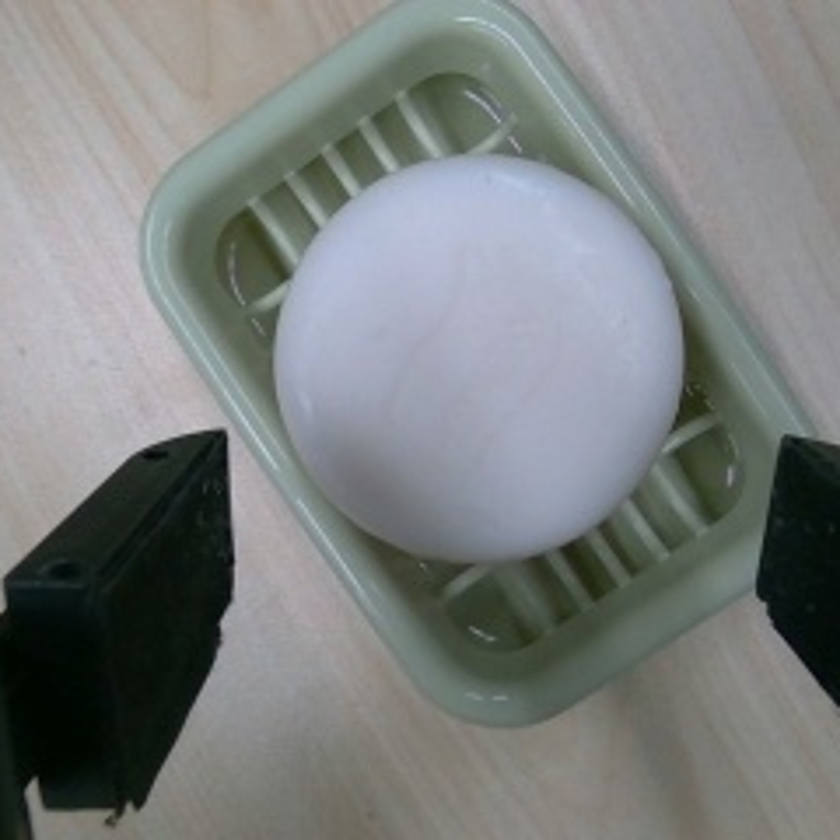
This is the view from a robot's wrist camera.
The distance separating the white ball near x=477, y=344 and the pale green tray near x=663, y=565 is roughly 6 centimeters.
